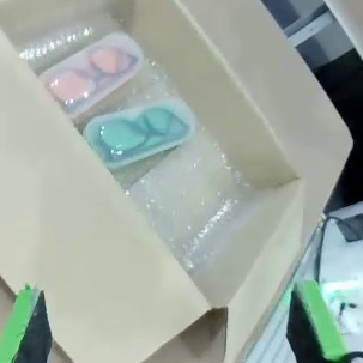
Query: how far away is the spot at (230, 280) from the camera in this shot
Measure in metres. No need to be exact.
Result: Somewhere near 0.44 metres.
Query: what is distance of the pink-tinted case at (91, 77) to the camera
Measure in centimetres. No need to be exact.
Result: About 49 centimetres from the camera.
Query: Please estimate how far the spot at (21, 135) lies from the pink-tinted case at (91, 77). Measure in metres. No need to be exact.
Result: It comes to 0.16 metres.
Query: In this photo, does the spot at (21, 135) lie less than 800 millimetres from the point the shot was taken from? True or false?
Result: true
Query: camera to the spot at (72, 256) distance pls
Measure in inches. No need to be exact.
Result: Its depth is about 14 inches.
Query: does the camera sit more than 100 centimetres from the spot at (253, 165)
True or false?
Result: false
